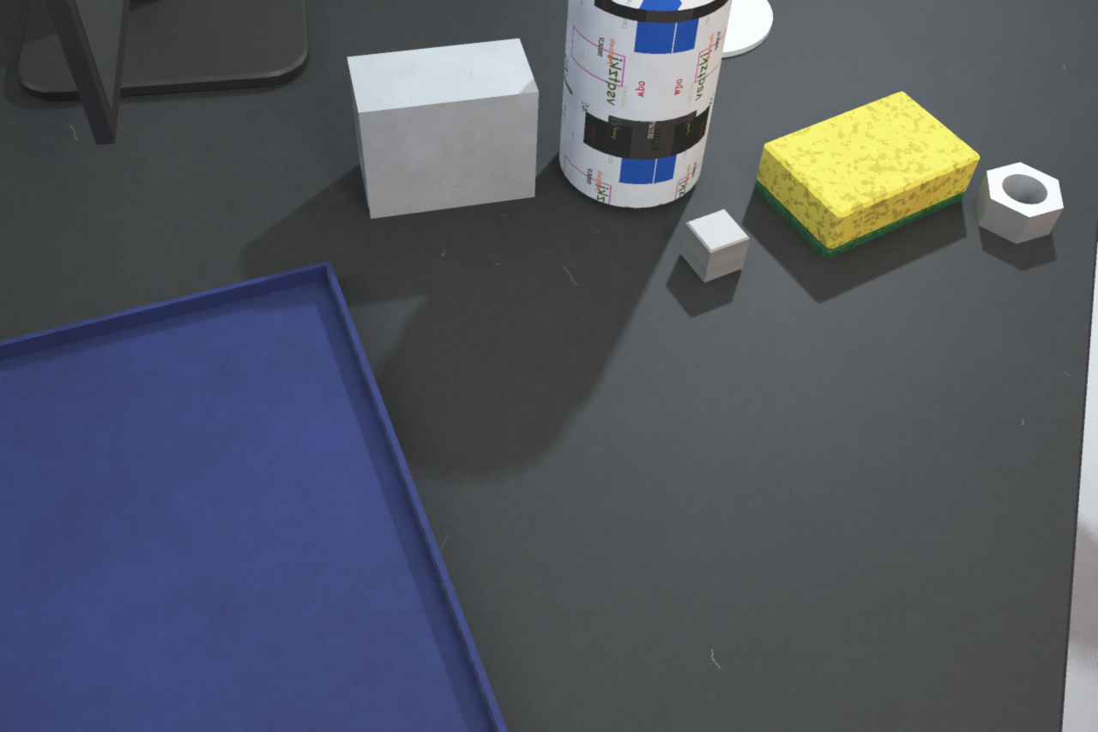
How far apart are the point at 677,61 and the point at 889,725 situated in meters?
0.312

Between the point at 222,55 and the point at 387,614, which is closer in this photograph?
the point at 387,614

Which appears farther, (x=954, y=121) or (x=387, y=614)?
(x=954, y=121)

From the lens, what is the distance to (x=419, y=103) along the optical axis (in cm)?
56.0

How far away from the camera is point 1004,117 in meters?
0.685

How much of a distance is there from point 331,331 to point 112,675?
0.190 metres

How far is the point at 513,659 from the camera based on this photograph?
1.490 ft

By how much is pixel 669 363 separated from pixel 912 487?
0.416 feet

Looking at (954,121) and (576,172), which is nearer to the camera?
(576,172)

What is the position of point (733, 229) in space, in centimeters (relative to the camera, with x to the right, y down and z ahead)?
(9.5, -7.0, 58.0)

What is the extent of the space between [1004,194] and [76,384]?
0.485 m

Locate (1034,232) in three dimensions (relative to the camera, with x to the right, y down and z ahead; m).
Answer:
(0.264, -0.073, 0.614)

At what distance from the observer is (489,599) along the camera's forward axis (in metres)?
0.470

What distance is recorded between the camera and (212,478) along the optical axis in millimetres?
499

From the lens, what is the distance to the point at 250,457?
0.507m

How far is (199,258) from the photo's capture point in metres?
0.586

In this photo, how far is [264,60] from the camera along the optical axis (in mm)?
676
